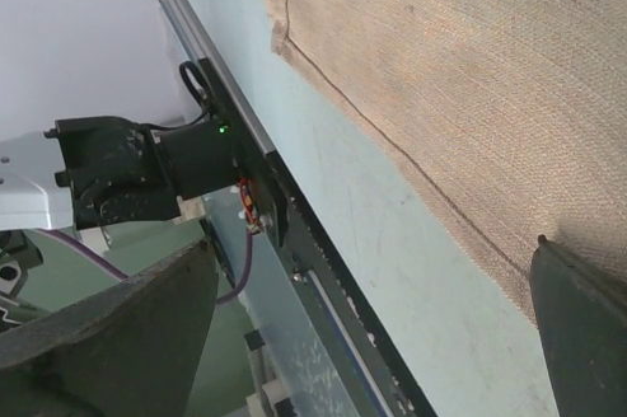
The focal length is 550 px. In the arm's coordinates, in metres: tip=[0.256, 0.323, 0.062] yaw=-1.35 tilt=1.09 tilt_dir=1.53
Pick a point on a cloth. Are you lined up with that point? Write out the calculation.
Cloth: pixel (589, 42)
Where the gripper would land if lowered straight down: (505, 197)
Error right in the picture ≈ 0.016 m
Error up in the picture ≈ 0.056 m
Picture right, in the arm's axes = (cos(yaw), sin(yaw)) = (cos(-1.35), sin(-1.35)) = (0.219, -0.976)
Picture up, in the arm's axes = (-sin(yaw), cos(yaw)) = (0.976, 0.219)
Move = error right * picture right + error up * picture up = 0.016 * (0.219, -0.976) + 0.056 * (0.976, 0.219) = (0.058, -0.003) m
Target = tip + move = (0.256, 0.323) + (0.058, -0.003) = (0.314, 0.320) m
Length of the move = sqrt(0.058^2 + (-0.003)^2) = 0.058 m
Lined up (within 0.02 m)? 0.058 >= 0.02, so no
